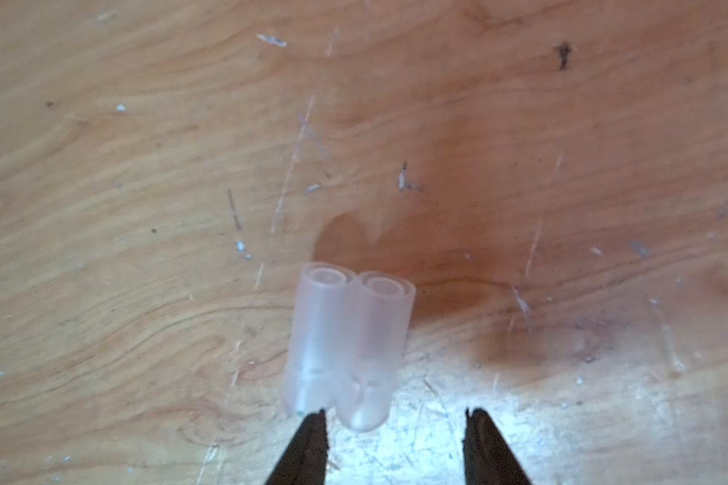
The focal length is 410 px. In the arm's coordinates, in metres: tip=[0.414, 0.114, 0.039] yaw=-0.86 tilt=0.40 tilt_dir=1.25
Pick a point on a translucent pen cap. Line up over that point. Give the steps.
Translucent pen cap: at (355, 384)
Where the gripper would land: (407, 380)
Offset right in the image ≈ -0.011 m
Offset up in the image ≈ 0.004 m
Image right, in the arm's axes = (cos(yaw), sin(yaw)) = (cos(-0.86), sin(-0.86)) = (0.652, -0.758)
Image up, in the arm's axes = (-sin(yaw), cos(yaw)) = (0.758, 0.652)
Move = offset right × image right + offset up × image up = -0.011 × (0.652, -0.758) + 0.004 × (0.758, 0.652) = (-0.004, 0.011) m
Goal = tip + move = (0.414, 0.114) + (-0.004, 0.011) = (0.410, 0.125) m
Distance to move = √((-0.004)² + 0.011²) = 0.012 m
Lined up before the move (within 0.02 m)? 0.012 < 0.02, so yes
